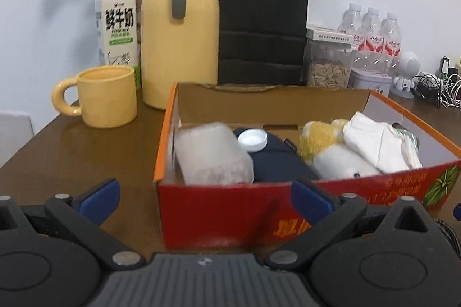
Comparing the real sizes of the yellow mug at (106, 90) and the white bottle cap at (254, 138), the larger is the yellow mug.
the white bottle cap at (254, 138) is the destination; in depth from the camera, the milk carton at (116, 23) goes closer
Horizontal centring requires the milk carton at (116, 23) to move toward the right.
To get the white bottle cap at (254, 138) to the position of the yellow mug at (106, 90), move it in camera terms 19.3 centimetres left, 6.0 centimetres up and 9.7 centimetres forward.
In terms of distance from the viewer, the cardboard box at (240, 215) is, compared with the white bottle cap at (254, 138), closer.
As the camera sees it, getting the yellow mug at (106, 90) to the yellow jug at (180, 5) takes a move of 10.7 centimetres right, 12.4 centimetres up and 0.1 centimetres forward.
